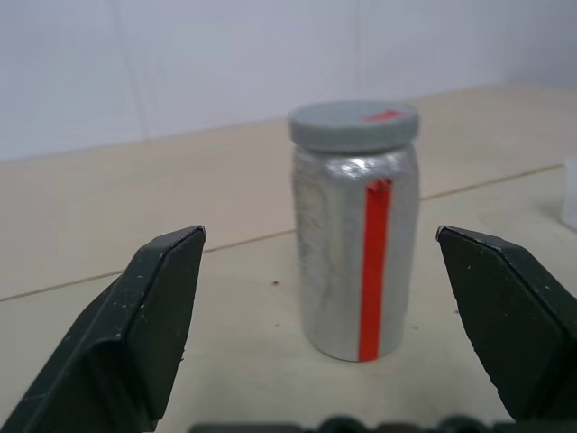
1. How far away from the viewer does the point at x=352, y=50 sit? Answer in a sentence.
Judging by eye, the point at x=352, y=50 is 59 cm from the camera.
2. Does the gap between the lens and the point at x=23, y=308 exceed 40 cm?
No.
3. between the point at x=495, y=354 and the point at x=361, y=198 which is further from camera
Answer in a sentence.
Between the point at x=495, y=354 and the point at x=361, y=198, the one lying at greater depth is the point at x=361, y=198.
